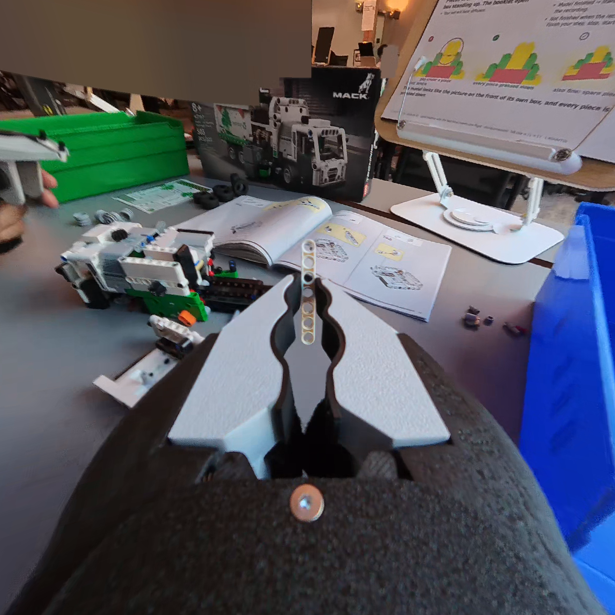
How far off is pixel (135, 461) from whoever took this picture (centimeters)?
6.0 centimeters
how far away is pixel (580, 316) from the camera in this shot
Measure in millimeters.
159 millimeters
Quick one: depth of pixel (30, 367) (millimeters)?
235 millimeters
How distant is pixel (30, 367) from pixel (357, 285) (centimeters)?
30.7 centimeters
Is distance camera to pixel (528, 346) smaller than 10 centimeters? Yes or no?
No
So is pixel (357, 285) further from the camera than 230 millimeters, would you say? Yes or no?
Yes
